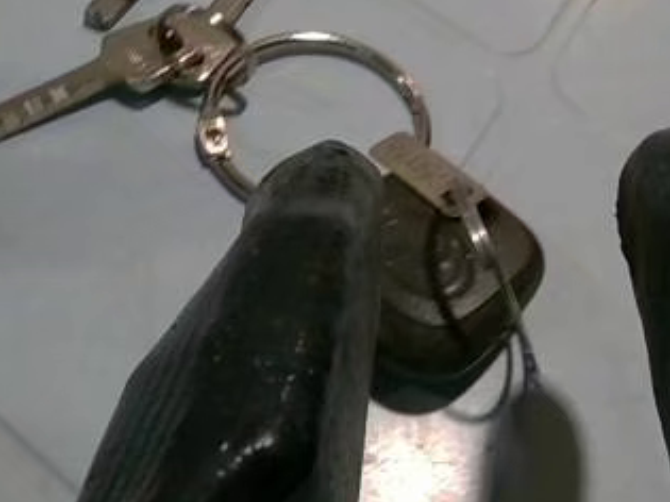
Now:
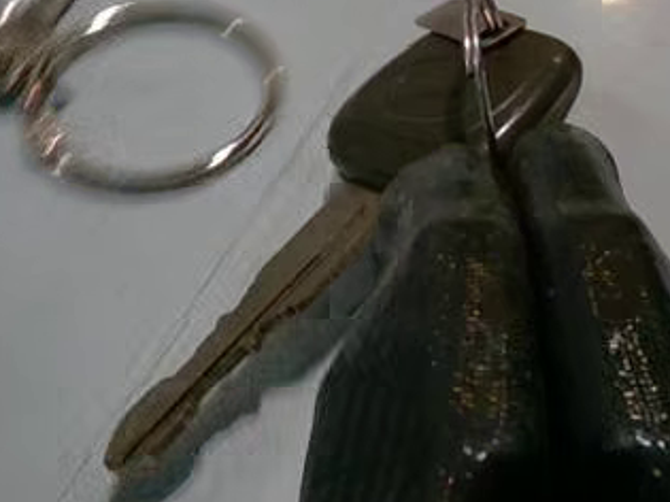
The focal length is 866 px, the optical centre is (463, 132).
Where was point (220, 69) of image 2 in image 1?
[384, 98]
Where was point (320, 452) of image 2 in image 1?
on the gripper
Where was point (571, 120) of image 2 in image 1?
out of view
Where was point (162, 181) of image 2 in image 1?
hidden
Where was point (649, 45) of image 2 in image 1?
out of view
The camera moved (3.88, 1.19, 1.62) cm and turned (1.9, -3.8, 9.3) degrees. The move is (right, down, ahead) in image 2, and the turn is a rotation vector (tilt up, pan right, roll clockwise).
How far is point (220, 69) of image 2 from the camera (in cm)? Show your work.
In image 1: (384, 98)
Lens distortion: small
Without the rotation = (384, 98) rotated by (-1.9, 3.8, -9.3) degrees = (439, 135)
Disparity in x = 439 - 220 = 219 px
Pixels from centre = 439 - 463 = -24 px
Depth = (focal length * move right - pixels from centre * move ahead) / disparity = (866 * 3.88 - (-24) * 1.62) / 219 = (3360.08 - (-38.88)) / 219 = 3398.96 / 219 = 15.5 cm
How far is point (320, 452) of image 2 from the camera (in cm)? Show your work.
In image 1: it moves with the camera, so can't triangulate
Estimated depth ≈ 6.3 cm
